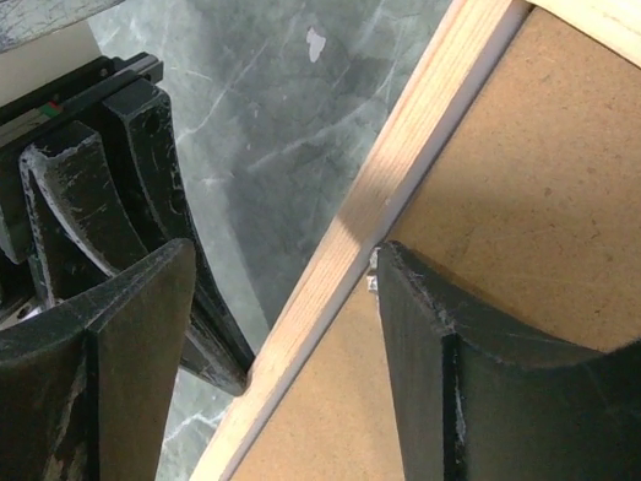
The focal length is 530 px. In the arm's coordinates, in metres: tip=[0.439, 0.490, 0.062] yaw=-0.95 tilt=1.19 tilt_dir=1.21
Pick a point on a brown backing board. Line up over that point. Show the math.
Brown backing board: at (604, 210)
Where the gripper would land: (349, 245)
Offset right in the picture ≈ 0.071 m
Offset up in the picture ≈ 0.013 m
Picture right, in the arm's axes = (cos(yaw), sin(yaw)) = (cos(-0.95), sin(-0.95)) = (0.582, -0.813)
Picture up, in the arm's axes = (-sin(yaw), cos(yaw)) = (0.813, 0.582)
Move = offset right × picture right + offset up × picture up = 0.071 × (0.582, -0.813) + 0.013 × (0.813, 0.582) = (0.052, -0.050) m
Target = tip + move = (0.439, 0.490) + (0.052, -0.050) = (0.491, 0.440) m
Distance to move = √(0.052² + (-0.050)²) = 0.072 m
Lined up before moving (within 0.02 m)? 0.072 ≥ 0.02, so no
